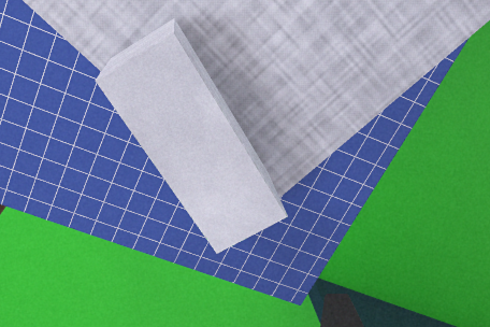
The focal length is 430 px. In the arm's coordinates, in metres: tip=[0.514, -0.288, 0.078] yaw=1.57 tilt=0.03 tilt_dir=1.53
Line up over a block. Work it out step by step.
Block: at (191, 137)
Where the gripper would land: (159, 146)
Error right in the picture ≈ 0.017 m
Error up in the picture ≈ 0.005 m
Picture right, in the arm's axes = (cos(yaw), sin(yaw)) = (cos(1.57), sin(1.57)) = (0.001, 1.000)
Picture up, in the arm's axes = (-sin(yaw), cos(yaw)) = (-1.000, 0.001)
Move = error right × picture right + error up × picture up = 0.017 × (0.001, 1.000) + 0.005 × (-1.000, 0.001) = (-0.005, 0.017) m
Goal = tip + move = (0.514, -0.288) + (-0.005, 0.017) = (0.509, -0.271) m
Distance to move = √((-0.005)² + 0.017²) = 0.018 m
Lined up before the move (within 0.02 m)? 0.018 < 0.02, so yes
